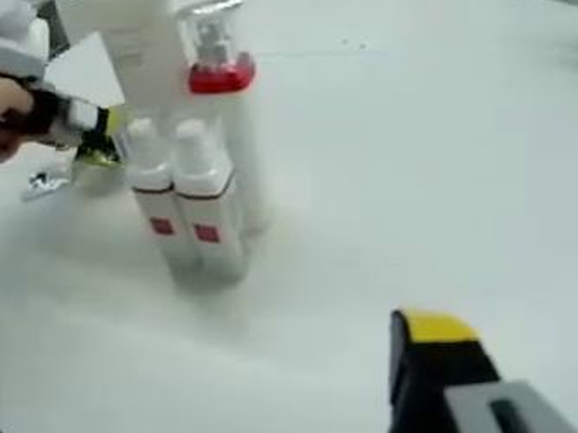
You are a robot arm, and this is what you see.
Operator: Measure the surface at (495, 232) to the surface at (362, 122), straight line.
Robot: 185 millimeters
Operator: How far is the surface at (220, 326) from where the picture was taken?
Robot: 223 millimeters
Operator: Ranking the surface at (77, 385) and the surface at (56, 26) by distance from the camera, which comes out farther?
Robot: The surface at (56, 26)
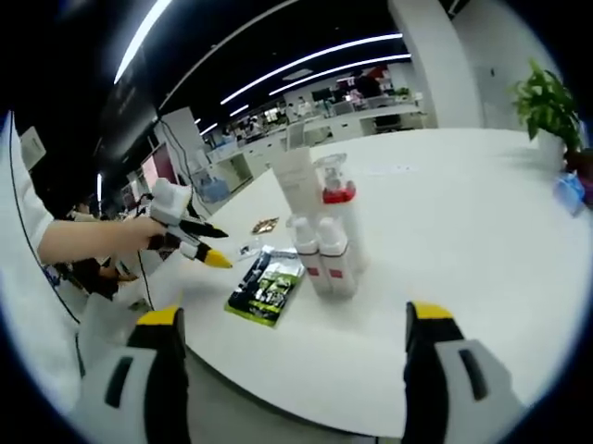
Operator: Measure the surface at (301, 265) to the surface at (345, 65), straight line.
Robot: 5627 millimeters
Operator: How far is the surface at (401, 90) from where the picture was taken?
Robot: 3651 millimeters
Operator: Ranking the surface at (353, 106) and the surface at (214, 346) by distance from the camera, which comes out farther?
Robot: The surface at (353, 106)
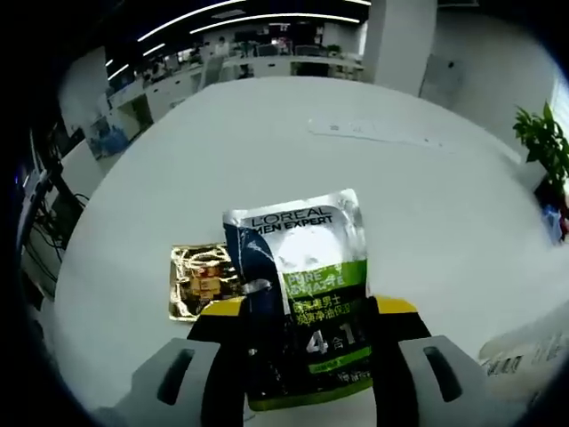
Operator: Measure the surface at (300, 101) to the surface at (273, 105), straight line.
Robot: 66 millimeters
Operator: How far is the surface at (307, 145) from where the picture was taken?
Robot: 250 millimeters
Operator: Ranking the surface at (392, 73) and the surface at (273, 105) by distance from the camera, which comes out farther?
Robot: The surface at (392, 73)
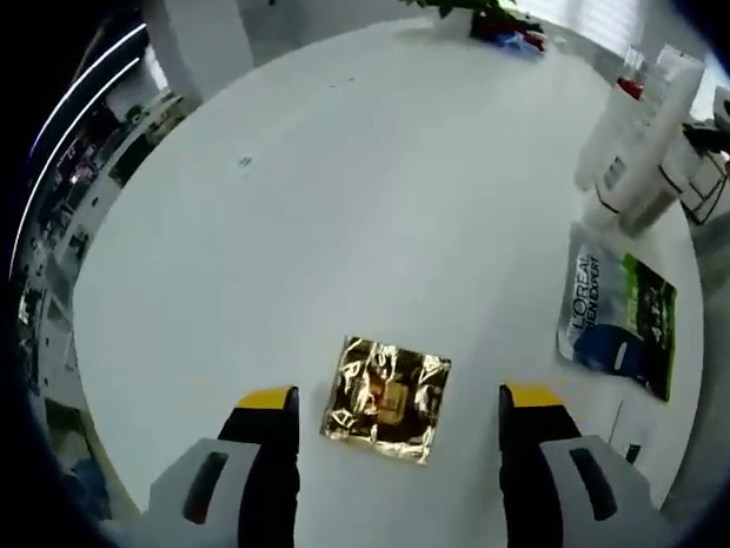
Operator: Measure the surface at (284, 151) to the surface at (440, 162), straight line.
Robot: 169 millimeters
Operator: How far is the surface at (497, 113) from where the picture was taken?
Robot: 232 millimeters
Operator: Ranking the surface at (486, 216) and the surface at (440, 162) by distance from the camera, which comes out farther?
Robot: The surface at (440, 162)
